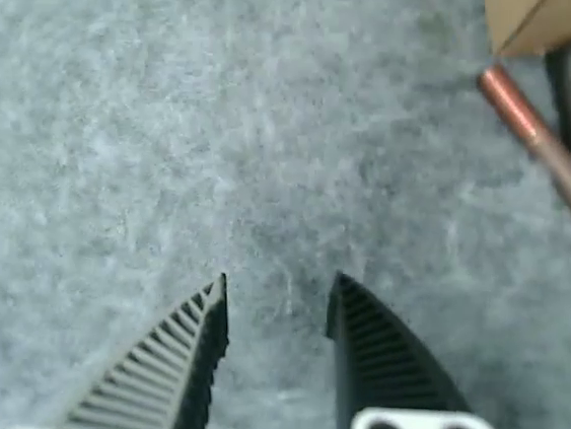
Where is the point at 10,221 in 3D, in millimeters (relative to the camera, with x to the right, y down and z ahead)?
(-97, 3, 160)

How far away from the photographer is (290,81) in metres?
0.155

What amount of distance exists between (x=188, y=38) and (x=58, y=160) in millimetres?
63

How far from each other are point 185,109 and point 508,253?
0.374ft

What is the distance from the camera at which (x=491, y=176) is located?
0.143 m

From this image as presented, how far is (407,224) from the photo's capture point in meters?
0.144

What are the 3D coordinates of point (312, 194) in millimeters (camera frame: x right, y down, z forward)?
(9, -7, 150)

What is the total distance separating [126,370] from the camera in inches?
3.59

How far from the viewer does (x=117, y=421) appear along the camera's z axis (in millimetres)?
79

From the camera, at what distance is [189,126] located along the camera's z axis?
15.8 centimetres

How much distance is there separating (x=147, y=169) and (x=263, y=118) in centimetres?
4.3

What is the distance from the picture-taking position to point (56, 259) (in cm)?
15.7

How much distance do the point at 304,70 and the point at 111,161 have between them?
0.242 feet

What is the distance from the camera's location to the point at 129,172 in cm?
15.8

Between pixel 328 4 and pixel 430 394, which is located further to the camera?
pixel 328 4

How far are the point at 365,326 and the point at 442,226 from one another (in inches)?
2.05

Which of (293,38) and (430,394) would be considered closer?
(430,394)

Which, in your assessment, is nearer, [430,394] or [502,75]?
[430,394]

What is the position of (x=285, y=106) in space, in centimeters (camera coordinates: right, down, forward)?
(0.0, -3.6, 15.5)

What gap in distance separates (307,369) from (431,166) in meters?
0.075

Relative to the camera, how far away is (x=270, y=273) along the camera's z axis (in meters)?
0.148
